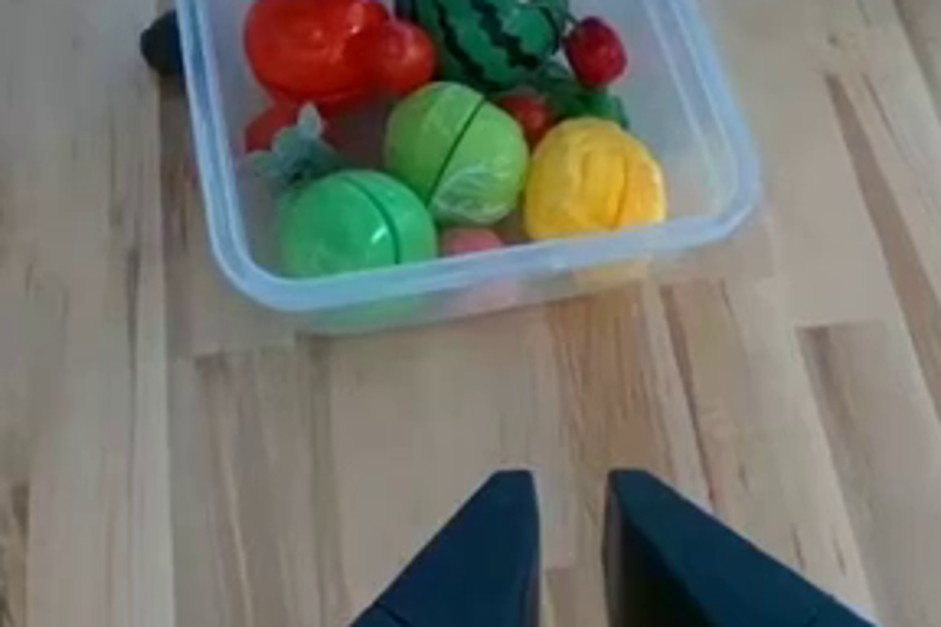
Knock the red tomato at [308, 17] into the produce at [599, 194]: which way does the produce go on camera, left or right? right
If a cover slid in from the right edge of the image, would the strawberry at [599, 63] be hidden before or after the red tomato at [308, 17]? before
If you swept your eyes down from the top edge of the picture, which of the red tomato at [308, 17] or the produce would you come to first? the red tomato
Suppose you tipped the photo onto its side so its top edge faced right. Which of the red tomato at [308, 17] or the produce would sit nearer the right edge? the red tomato
